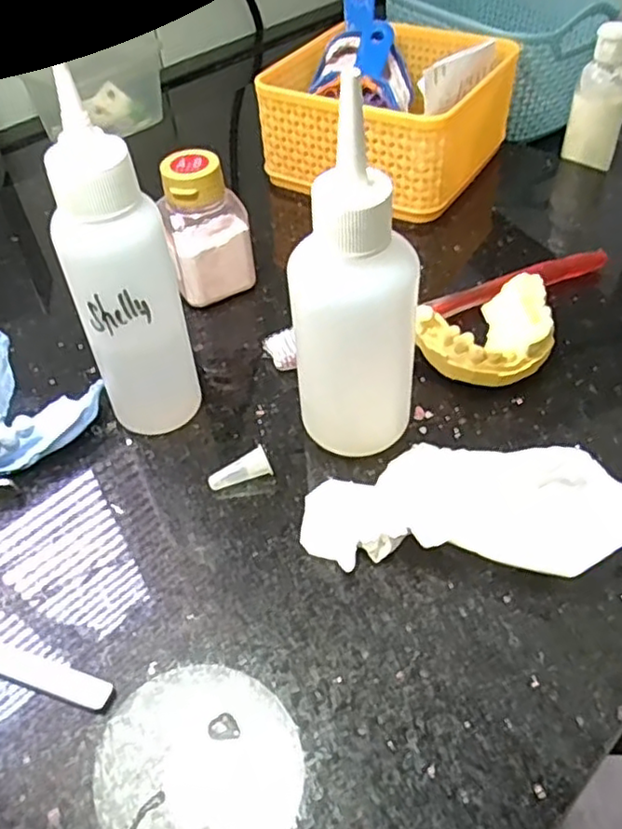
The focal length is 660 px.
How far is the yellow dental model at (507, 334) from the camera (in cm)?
30.9
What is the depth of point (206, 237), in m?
0.325
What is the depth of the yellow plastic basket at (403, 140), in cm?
43.4
